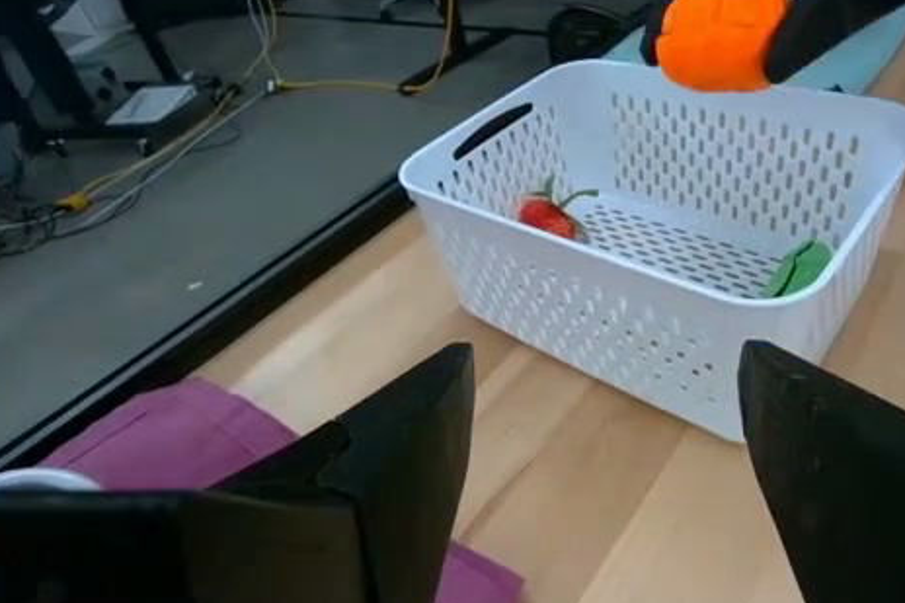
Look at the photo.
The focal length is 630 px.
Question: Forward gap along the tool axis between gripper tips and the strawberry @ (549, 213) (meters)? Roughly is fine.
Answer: 0.24

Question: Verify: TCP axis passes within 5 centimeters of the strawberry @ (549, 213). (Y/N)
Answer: Y

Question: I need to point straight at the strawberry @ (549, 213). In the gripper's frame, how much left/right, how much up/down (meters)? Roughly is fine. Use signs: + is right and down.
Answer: (-0.01, 0.04)

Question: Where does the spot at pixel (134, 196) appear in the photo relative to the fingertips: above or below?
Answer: above

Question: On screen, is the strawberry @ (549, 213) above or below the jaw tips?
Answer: above

